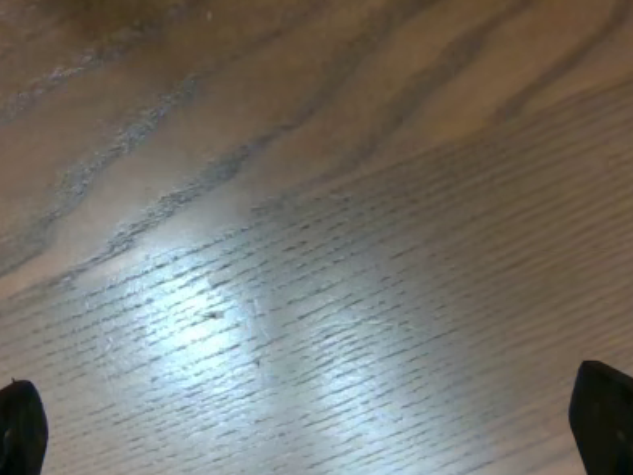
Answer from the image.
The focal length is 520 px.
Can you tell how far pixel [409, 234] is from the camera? 6.9 inches
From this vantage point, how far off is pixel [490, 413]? 8.5 inches
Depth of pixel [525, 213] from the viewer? 7.0 inches
